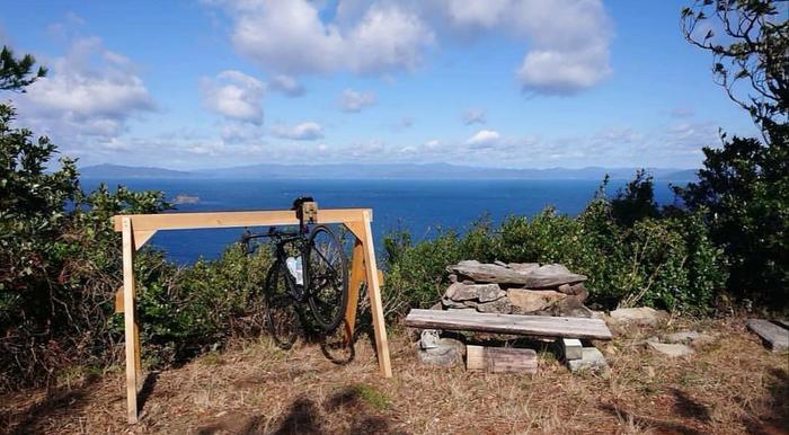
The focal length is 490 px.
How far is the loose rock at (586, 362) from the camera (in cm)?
458.2
